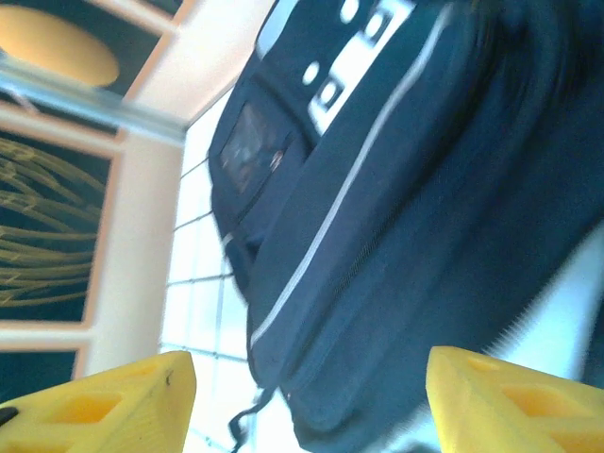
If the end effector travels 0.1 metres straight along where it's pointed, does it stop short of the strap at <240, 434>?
yes
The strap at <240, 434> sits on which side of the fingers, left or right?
left
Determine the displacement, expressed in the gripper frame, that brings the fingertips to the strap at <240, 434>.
left: 0.069 metres, down: 0.300 metres, forward: 0.189 metres
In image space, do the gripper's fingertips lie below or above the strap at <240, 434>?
above
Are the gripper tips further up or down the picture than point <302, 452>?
up
